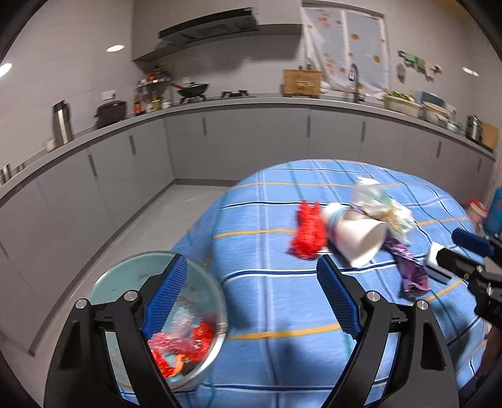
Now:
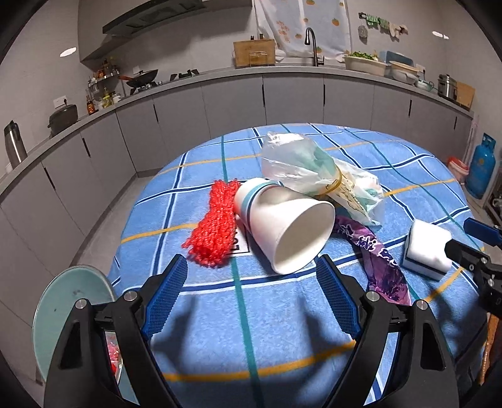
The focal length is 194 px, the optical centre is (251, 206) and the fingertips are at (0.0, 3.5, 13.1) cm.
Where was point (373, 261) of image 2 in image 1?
[406, 264]
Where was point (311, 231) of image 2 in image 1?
[372, 241]
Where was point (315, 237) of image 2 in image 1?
[372, 246]
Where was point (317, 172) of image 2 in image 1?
[381, 203]
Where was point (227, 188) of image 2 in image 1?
[314, 207]
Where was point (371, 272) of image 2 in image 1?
[403, 271]
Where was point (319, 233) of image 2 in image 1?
[375, 243]
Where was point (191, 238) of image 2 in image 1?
[297, 238]
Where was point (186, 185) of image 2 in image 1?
[270, 200]
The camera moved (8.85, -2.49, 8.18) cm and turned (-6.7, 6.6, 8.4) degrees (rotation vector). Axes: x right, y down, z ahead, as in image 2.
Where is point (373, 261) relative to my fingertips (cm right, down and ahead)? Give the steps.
In image 1: (406, 264)
Lens distortion: too large to triangulate
Depth: about 14.3 cm
Right of the camera: about 10.9 cm
Down from the camera: about 4.9 cm
Offset = (right, down, depth) - fingertips = (10.9, 4.9, 14.3) - (0.0, 3.5, 13.1) = (10.9, 1.4, 1.2) cm
Would closing now pinch that exact spot? no
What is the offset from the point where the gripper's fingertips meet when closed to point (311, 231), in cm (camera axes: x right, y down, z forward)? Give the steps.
In image 1: (372, 241)
Lens distortion: too large to triangulate
Depth: about 16.5 cm
Right of the camera: about 5.3 cm
Down from the camera: about 2.2 cm
Offset = (right, down, depth) - fingertips = (5.3, 2.2, 16.5) - (0.0, 3.5, 13.1) = (5.3, -1.3, 3.4) cm
Would closing now pinch that exact spot? no
